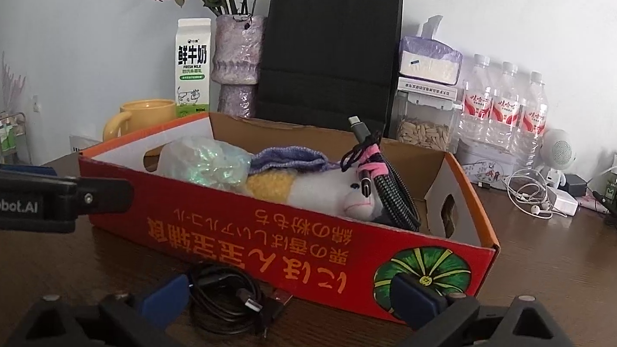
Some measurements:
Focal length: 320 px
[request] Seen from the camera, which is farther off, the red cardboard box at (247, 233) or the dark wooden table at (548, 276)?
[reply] The dark wooden table.
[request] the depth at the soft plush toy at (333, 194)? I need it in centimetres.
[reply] 22.6 centimetres.
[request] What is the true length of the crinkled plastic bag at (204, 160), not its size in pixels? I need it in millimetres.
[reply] 66 millimetres.
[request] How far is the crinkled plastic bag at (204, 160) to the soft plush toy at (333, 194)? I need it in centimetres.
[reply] 9.3 centimetres.
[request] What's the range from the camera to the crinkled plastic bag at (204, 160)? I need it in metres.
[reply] 0.210 metres.
